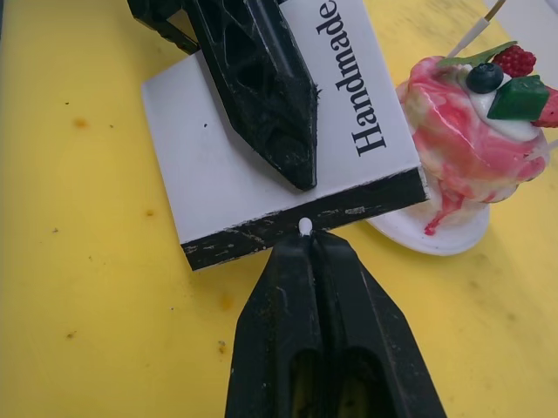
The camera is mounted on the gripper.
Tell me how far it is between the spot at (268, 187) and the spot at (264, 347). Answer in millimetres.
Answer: It's about 63mm.
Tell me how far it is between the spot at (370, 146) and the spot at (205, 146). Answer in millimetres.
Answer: It's about 58mm.
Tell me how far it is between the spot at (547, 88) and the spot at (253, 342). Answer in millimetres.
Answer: It's about 177mm.
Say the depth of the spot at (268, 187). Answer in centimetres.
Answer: Close to 11.5cm.
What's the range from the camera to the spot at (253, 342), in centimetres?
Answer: It's 6.2cm away.
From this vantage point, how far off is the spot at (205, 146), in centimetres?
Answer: Maybe 12.3cm.
